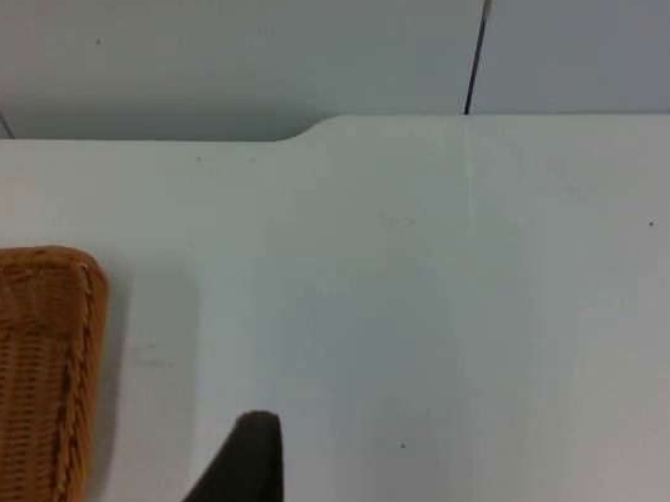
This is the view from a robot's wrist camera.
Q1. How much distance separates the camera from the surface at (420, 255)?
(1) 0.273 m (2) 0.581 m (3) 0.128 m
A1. 2

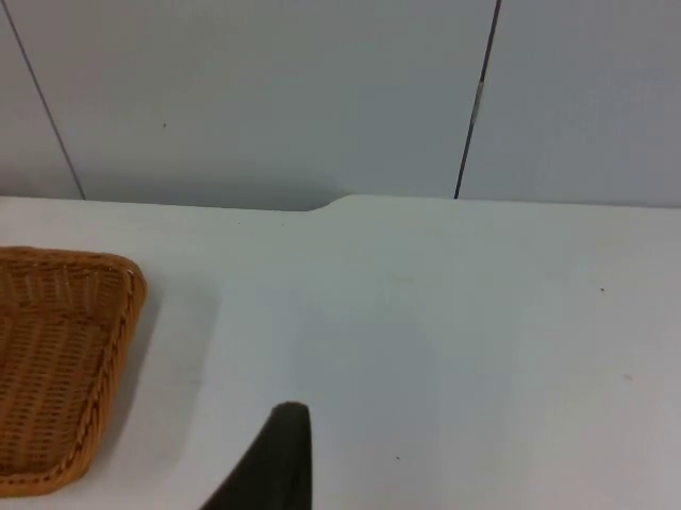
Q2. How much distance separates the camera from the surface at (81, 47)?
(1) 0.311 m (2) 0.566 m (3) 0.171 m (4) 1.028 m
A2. 2

